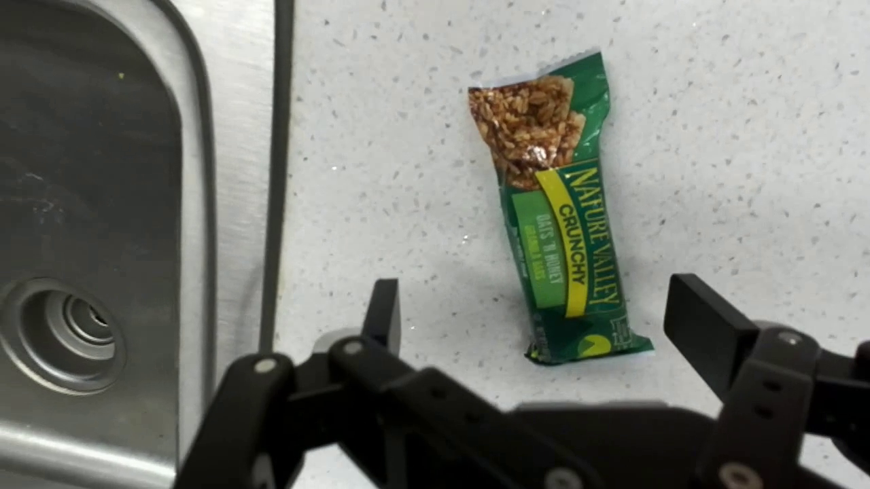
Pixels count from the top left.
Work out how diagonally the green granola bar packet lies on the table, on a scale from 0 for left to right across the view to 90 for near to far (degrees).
74°

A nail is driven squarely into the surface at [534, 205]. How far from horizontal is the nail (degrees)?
80°

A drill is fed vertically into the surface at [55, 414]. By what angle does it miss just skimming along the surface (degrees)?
84°

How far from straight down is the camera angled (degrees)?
22°

